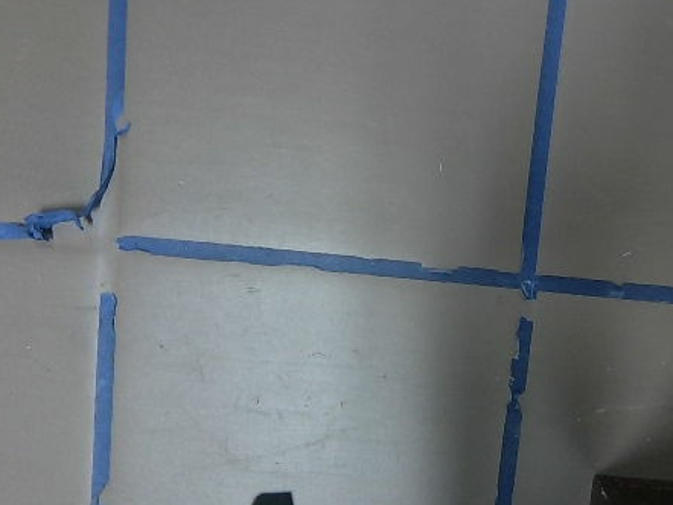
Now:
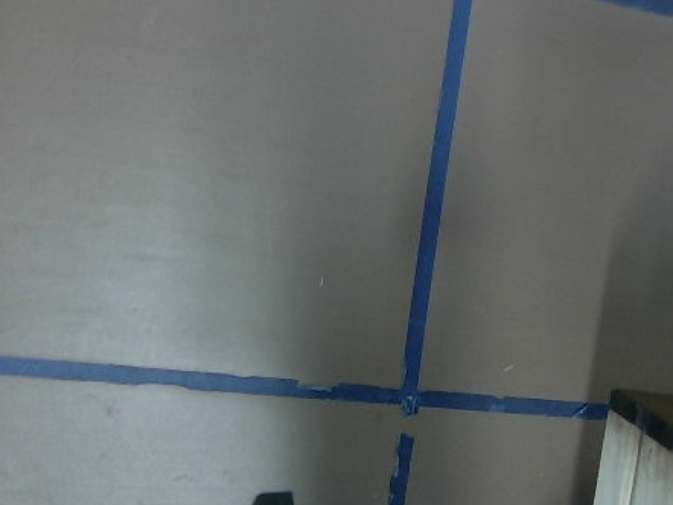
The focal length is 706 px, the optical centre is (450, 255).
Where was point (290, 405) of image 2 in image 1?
[413, 287]
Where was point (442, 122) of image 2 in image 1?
[555, 5]
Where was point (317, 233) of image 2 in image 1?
[436, 119]
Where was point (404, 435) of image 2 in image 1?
[523, 319]
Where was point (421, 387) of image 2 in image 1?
[539, 271]
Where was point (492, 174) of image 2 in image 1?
[606, 55]
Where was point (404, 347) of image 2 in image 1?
[521, 231]
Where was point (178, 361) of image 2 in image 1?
[311, 243]
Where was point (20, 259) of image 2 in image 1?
[171, 148]
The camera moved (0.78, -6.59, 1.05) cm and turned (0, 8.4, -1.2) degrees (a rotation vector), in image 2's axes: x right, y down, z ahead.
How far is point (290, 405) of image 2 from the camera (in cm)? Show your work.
In image 1: (413, 287)
Lens distortion: small
With the camera's turn undone = (413, 287) rotated by (0, -8.4, 1.2) degrees = (307, 286)
Disparity in y = 286 − 405 = -119 px
Pixels from centre = 286 − 255 = 31 px
Depth = (focal length × move down − pixels from centre × move ahead) / disparity = (706 × (-6.59) − 31 × 1.05) / (-119) = (-4652.54 − 32.55) / (-119) = -4685.09 / (-119) = 39.4 cm
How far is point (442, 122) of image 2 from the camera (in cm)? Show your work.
In image 1: (555, 5)
Lens distortion: small
With the camera's turn undone = (555, 5) rotated by (0, -8.4, 1.2) degrees = (456, 9)
Disparity in y = 9 − 122 = -113 px
Pixels from centre = 9 − 255 = -246 px
Depth = (focal length × move down − pixels from centre × move ahead) / disparity = (706 × (-6.59) − (-246) × 1.05) / (-113) = (-4652.54 − (-258.3)) / (-113) = -4394.24 / (-113) = 38.9 cm
